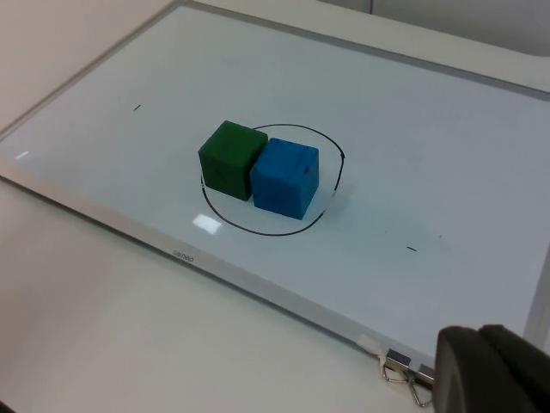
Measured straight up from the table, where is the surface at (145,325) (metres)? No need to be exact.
0.00 m.
